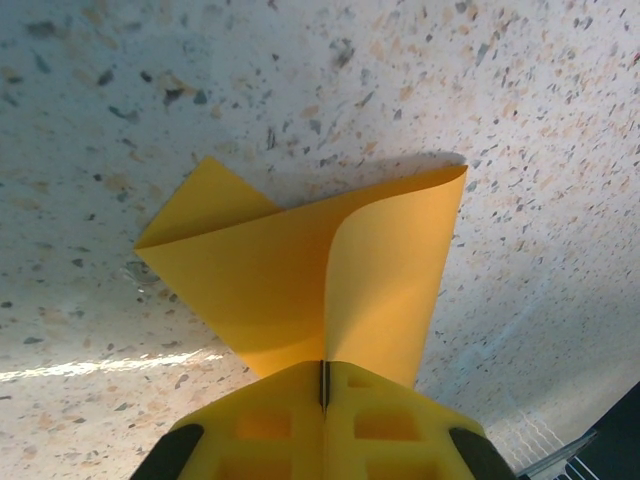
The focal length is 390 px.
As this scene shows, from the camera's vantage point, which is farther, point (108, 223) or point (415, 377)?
point (415, 377)

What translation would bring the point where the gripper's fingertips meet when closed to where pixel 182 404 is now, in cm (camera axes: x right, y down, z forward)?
(-3.7, 0.9, 0.7)

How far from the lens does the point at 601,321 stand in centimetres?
25.2

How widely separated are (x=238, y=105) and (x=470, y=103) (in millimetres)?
54

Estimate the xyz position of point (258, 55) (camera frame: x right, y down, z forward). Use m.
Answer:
(-0.010, -0.029, 0.061)

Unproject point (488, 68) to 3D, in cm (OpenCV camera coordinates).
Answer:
(3.7, -3.8, 8.5)

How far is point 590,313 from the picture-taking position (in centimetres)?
22.9

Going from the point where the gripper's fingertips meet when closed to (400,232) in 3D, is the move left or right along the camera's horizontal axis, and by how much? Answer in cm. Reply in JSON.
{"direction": "right", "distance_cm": 1.8}

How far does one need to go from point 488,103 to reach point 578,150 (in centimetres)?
5.2

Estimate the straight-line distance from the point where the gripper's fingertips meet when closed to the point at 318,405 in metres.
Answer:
0.024

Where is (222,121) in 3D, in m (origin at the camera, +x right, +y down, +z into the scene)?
(-0.016, -0.020, 0.065)

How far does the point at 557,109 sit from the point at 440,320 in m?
0.078

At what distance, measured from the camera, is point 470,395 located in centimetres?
21.0

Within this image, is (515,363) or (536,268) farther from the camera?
(515,363)

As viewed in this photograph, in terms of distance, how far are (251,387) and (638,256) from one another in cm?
23.3

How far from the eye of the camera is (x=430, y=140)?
0.293 feet

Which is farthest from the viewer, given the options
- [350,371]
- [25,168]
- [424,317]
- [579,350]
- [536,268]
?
[579,350]

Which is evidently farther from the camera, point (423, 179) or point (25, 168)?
point (423, 179)

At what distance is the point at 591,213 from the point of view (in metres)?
0.152

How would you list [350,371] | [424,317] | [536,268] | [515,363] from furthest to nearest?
[515,363] → [536,268] → [424,317] → [350,371]

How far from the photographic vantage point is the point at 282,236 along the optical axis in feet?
0.269

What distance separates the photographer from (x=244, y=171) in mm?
72

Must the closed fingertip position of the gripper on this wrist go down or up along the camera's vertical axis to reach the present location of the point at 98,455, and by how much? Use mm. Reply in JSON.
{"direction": "down", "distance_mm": 20}

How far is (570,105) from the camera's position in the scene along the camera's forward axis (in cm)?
10.6

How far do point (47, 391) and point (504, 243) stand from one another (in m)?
0.134

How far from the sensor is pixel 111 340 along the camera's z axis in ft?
0.258

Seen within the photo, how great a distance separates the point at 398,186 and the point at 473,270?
0.195 ft
